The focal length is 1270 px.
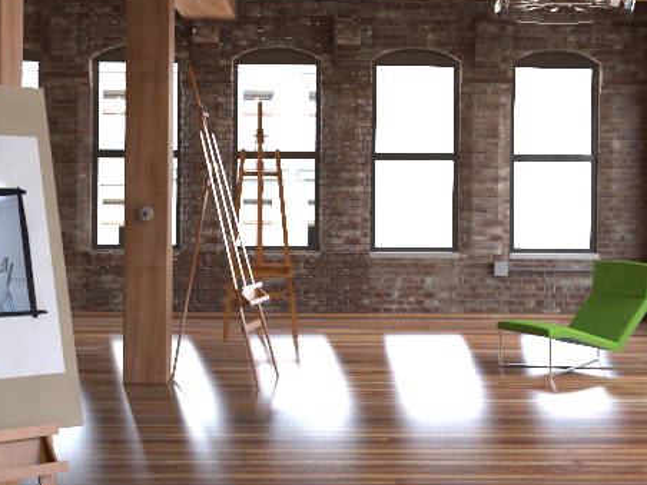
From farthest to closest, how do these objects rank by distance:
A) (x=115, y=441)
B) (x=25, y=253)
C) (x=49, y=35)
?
(x=49, y=35), (x=115, y=441), (x=25, y=253)

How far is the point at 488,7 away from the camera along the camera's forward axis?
13237mm

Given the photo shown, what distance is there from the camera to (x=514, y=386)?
8497mm

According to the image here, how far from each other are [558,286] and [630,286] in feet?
13.0

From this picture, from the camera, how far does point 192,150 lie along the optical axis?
13333 millimetres

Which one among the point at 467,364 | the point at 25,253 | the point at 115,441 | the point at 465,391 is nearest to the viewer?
the point at 25,253

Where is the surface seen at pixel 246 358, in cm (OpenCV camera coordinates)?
(-59, 90, 993)

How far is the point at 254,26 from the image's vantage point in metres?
13.2

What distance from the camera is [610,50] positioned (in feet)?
43.5

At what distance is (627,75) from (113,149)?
18.0 ft

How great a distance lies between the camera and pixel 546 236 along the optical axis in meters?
13.5

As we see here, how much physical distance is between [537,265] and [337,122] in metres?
2.61

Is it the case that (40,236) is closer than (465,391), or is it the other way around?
(40,236)

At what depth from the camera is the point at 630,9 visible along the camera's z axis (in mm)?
6903

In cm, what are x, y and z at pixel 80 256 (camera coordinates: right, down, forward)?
(-253, 15, 1337)

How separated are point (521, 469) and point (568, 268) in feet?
25.2

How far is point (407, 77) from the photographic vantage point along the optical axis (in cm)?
1349

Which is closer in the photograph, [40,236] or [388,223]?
[40,236]

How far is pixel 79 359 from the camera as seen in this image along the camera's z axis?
9793 mm

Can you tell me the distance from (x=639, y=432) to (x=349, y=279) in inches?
264

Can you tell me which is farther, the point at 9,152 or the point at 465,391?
the point at 465,391

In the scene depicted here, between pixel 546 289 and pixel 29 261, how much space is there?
10.4m

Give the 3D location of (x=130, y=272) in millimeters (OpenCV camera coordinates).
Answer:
(-1282, 198, 8527)
